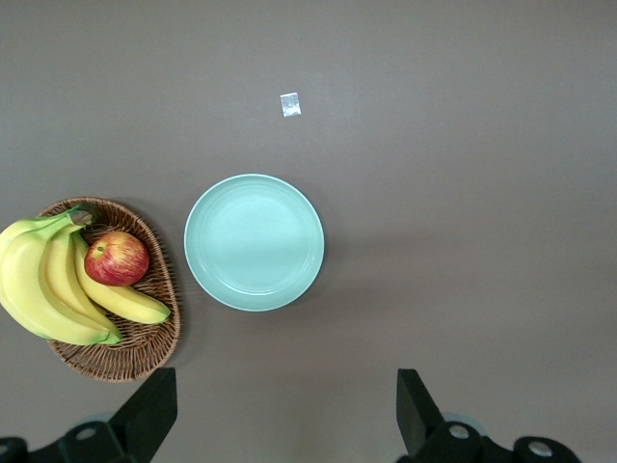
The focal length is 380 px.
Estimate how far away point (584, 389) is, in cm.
58.9
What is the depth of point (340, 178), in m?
0.533
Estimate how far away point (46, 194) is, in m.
0.540
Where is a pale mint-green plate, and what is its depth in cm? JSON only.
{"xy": [254, 231], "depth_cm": 54.3}
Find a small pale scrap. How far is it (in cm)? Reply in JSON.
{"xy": [290, 101], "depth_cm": 51.4}
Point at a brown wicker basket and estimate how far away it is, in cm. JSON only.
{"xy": [147, 346], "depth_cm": 56.7}
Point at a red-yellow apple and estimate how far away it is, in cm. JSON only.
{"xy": [117, 260], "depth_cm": 47.8}
